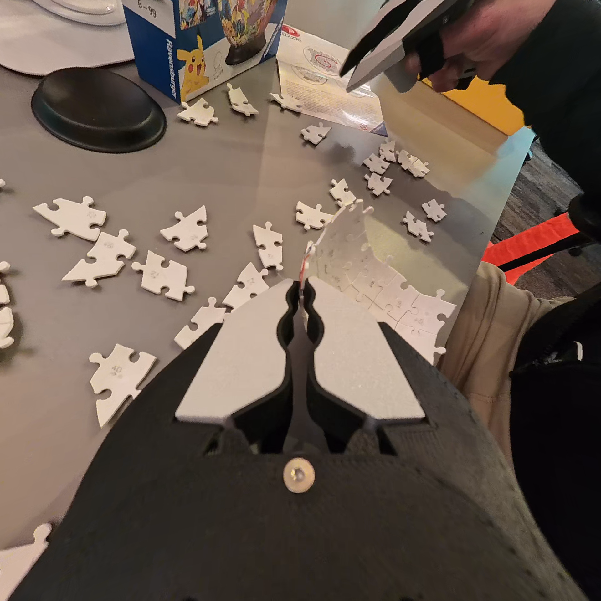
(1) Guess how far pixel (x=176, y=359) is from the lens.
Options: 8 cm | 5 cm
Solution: 8 cm
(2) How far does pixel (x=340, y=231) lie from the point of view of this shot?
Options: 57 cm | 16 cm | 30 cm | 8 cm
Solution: 16 cm
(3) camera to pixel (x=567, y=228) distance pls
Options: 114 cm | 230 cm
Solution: 114 cm
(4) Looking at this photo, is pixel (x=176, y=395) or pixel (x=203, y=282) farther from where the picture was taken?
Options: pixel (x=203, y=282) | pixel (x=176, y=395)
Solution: pixel (x=203, y=282)
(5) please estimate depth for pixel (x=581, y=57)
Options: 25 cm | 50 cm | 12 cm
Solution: 25 cm
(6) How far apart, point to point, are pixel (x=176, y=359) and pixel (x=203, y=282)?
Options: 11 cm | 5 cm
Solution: 11 cm
